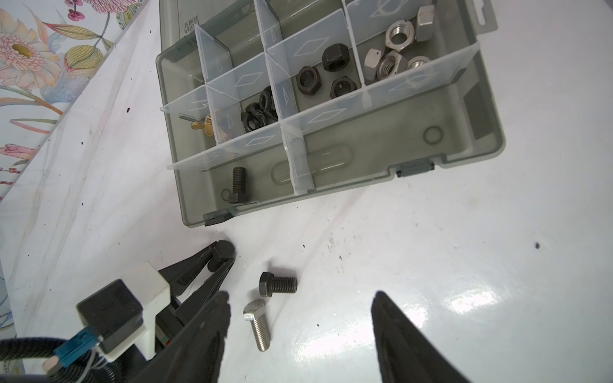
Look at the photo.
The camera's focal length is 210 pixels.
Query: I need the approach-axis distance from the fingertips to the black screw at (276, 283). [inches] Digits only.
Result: 4.2
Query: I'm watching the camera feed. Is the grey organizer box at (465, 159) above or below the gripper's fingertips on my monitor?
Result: above
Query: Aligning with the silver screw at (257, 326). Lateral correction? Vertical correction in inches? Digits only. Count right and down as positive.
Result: [-2.0, 6.4]
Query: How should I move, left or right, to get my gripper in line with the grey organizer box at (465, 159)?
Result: right
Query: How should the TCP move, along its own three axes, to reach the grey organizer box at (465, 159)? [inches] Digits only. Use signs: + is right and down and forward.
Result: [4.6, -1.4, 3.2]
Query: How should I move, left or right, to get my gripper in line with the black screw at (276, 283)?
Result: left
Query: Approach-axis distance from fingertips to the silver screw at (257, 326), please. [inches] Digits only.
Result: 3.6
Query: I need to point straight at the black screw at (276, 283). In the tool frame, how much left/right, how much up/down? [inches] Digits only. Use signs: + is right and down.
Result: [-1.1, 4.4]
